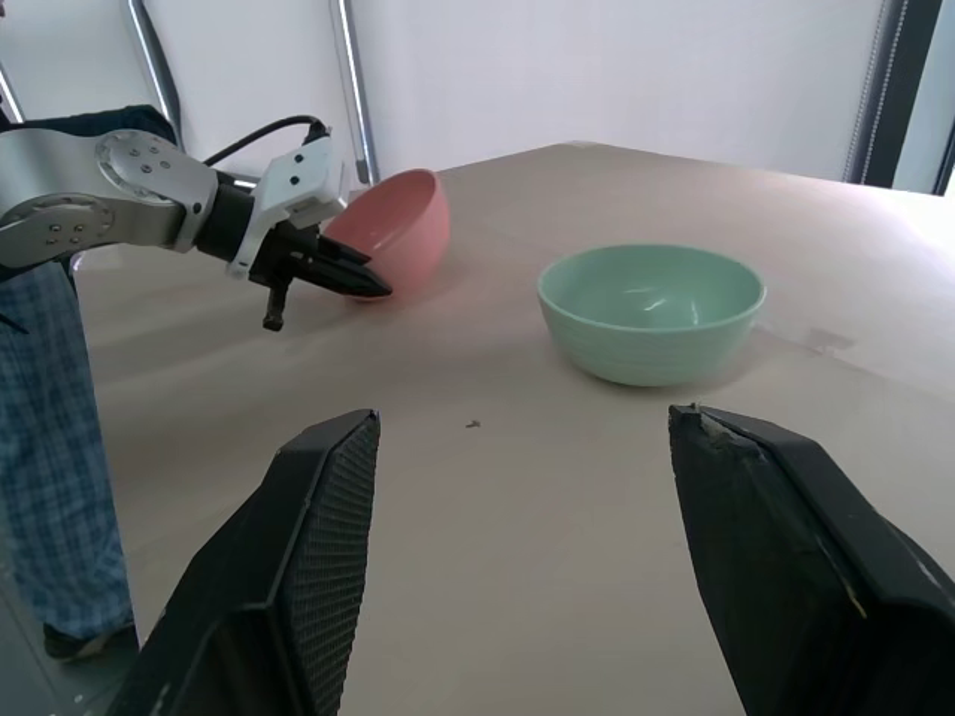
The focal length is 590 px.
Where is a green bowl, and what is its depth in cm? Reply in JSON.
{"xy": [637, 313], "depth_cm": 40.2}
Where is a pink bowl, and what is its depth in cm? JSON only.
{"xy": [409, 257], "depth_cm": 45.2}
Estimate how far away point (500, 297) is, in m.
0.470
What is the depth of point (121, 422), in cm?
36.0
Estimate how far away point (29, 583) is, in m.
0.869
